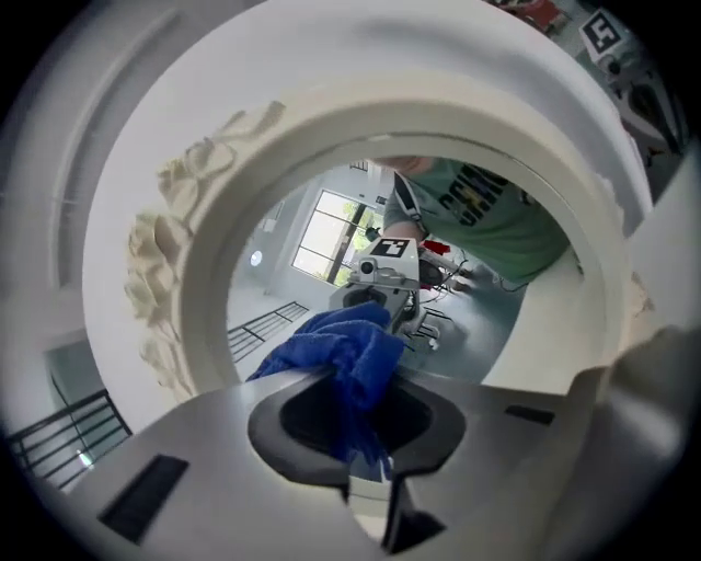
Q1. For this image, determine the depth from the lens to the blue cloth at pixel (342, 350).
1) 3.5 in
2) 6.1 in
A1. 1

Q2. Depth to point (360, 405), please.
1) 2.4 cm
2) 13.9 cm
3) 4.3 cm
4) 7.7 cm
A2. 4

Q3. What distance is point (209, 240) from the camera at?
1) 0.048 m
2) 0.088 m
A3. 2

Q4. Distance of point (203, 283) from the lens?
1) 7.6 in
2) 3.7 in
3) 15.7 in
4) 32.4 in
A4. 2

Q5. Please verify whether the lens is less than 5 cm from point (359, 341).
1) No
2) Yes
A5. 1

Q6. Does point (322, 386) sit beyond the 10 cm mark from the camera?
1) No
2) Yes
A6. 1

